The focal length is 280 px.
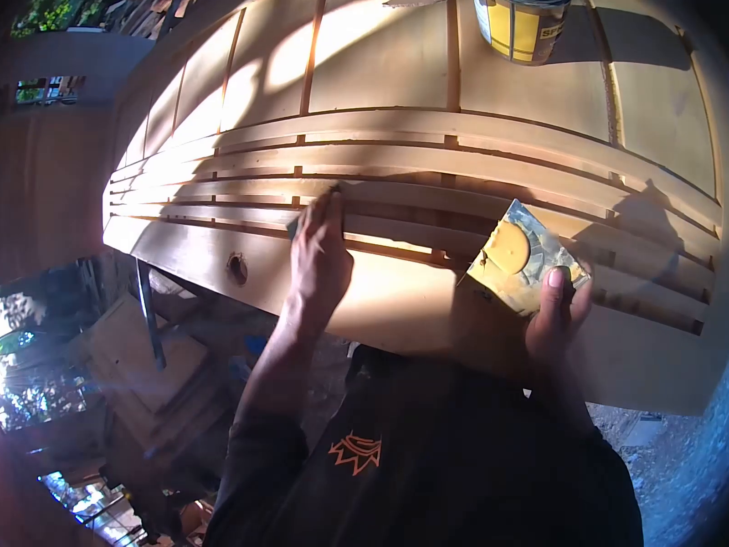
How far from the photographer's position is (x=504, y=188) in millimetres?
285

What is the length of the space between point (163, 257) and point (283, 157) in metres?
0.485

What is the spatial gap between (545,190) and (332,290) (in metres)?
0.271

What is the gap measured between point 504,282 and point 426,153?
0.568 feet

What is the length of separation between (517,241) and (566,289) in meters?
0.068

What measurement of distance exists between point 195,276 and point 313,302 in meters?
0.417

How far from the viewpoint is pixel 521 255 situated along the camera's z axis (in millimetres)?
226

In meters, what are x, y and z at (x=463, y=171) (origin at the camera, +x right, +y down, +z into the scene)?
(0.114, -0.118, 0.294)

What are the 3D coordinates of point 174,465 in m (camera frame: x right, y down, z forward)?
(-1.516, 1.537, 1.460)

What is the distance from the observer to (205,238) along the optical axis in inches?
19.91

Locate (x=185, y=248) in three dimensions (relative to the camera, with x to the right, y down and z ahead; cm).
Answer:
(-40.9, -6.1, 54.8)

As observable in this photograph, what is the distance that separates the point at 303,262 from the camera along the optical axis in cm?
29.9

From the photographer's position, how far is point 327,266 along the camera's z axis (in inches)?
11.68

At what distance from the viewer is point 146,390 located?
1550mm

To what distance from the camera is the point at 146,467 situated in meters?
1.298

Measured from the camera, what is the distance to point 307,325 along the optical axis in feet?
0.941

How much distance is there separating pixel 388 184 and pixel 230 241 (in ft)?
1.012

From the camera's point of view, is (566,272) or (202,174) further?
(202,174)

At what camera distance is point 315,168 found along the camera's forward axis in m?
0.381
